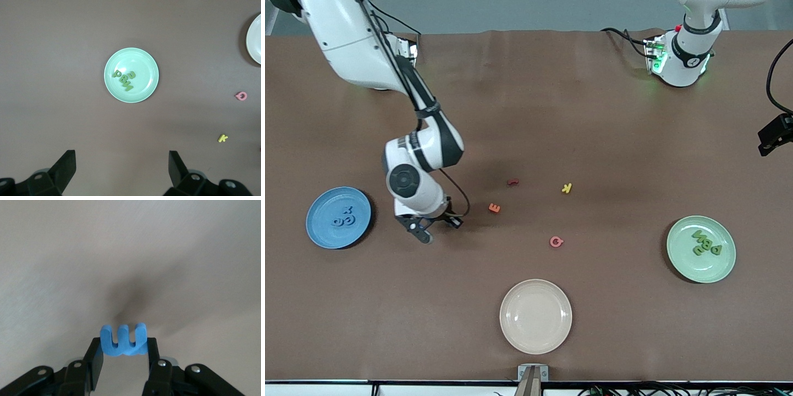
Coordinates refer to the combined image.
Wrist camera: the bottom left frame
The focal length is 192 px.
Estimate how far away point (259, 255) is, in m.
0.164
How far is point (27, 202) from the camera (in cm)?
15.1
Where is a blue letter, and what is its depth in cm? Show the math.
Pixel: (124, 340)
Opposite edges: (122, 324), (124, 354)
Apparent span = √((124 - 122)² + (354 - 324)²) = 30 px
Real span ≈ 2.2 cm
Distance from the camera = focal length × real span / apparent span = 192 × 2.2 / 30 = 14.1 cm
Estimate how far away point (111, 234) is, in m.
0.157
